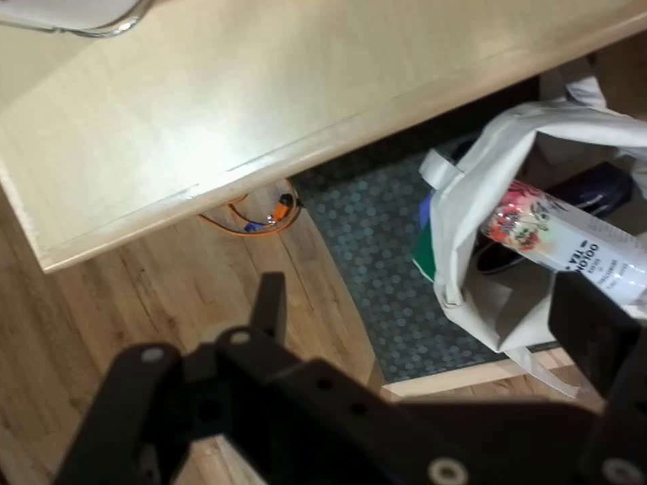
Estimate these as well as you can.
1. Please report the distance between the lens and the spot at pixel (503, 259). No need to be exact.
Close to 58 cm.
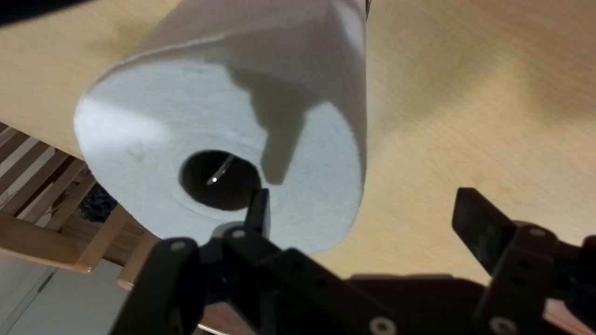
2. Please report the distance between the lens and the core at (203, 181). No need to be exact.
Close to 18 cm.
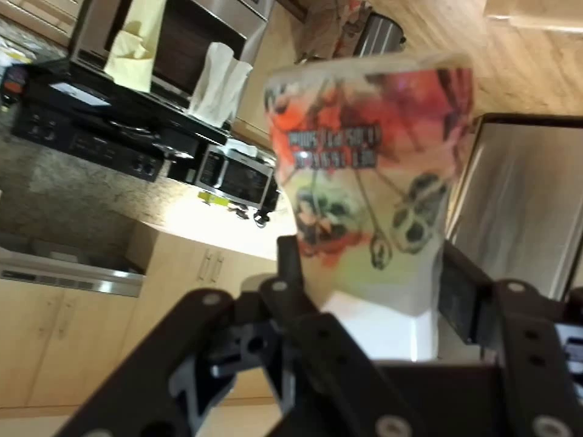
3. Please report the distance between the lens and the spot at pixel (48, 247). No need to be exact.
Close to 223 cm.
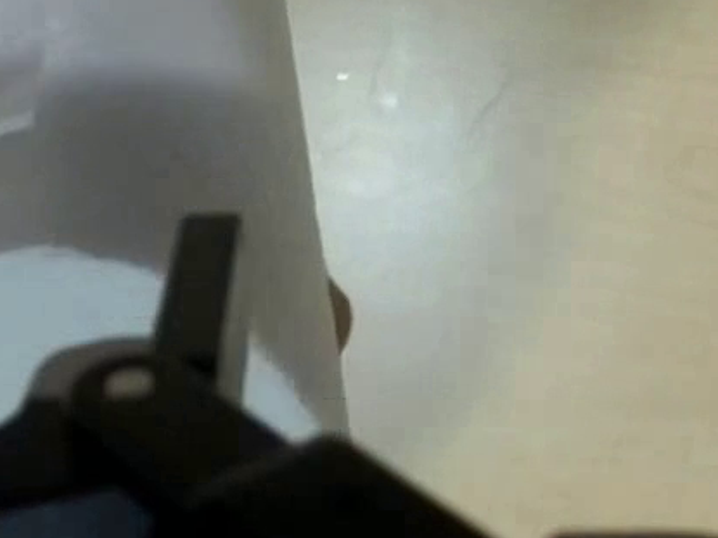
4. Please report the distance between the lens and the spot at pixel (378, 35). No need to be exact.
Close to 50 cm.
